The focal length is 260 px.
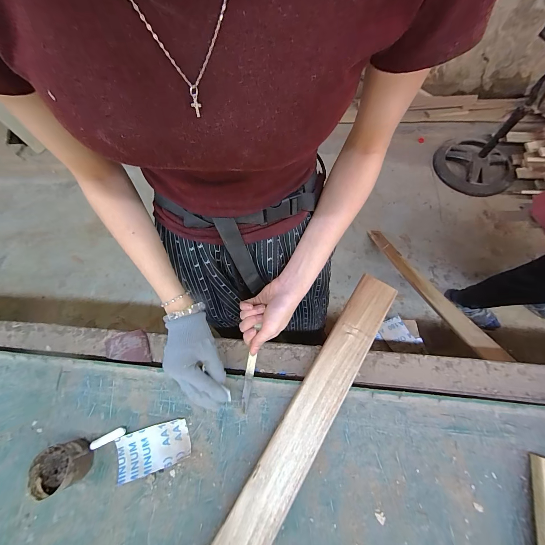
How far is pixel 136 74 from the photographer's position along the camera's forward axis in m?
0.133

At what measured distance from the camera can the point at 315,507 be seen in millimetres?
347

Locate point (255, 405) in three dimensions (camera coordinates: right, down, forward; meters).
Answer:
(-0.026, 0.193, 0.387)

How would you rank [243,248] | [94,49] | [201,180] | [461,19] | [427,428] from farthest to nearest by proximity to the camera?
[427,428]
[243,248]
[201,180]
[461,19]
[94,49]

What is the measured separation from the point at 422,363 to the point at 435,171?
1455mm

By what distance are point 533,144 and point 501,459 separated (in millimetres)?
1734

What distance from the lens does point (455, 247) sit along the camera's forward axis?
1327mm

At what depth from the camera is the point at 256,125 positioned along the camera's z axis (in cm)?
15.4

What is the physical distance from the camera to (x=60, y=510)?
344mm

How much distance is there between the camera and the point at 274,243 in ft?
1.161

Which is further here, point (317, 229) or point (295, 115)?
point (317, 229)

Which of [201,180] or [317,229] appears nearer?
[201,180]

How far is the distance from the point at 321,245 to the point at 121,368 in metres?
0.353

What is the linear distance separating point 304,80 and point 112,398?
469 millimetres

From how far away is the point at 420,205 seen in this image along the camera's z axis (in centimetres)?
141.9

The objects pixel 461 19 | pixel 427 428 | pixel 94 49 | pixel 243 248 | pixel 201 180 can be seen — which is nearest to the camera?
pixel 94 49

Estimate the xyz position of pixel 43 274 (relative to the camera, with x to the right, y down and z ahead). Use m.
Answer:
(-1.208, 0.010, 1.329)

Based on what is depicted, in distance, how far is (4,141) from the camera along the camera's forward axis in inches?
61.63

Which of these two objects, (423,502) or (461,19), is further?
(423,502)

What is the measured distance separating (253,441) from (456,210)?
4.983 feet

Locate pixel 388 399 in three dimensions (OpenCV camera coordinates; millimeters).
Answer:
(164, 180, 384)

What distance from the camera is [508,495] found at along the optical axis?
34.8cm

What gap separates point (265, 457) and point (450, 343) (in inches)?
41.56
